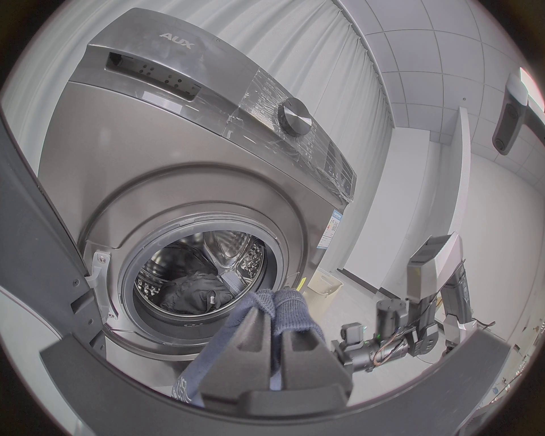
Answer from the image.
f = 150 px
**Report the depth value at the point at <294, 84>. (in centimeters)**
70.3 cm

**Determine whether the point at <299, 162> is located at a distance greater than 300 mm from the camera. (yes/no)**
no

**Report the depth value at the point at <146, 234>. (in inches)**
5.8 in

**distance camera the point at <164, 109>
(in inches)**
4.2 in

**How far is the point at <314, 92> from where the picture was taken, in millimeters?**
809 mm

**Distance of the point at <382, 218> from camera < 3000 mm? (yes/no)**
yes

